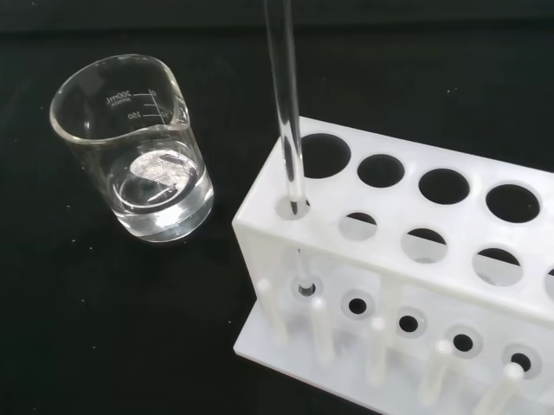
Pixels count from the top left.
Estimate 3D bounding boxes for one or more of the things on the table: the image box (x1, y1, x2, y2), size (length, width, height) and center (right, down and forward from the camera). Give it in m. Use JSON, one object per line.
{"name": "clear glass beaker", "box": [49, 54, 214, 243], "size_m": [0.066, 0.064, 0.099], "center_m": [-0.079, -0.030, 0.318]}

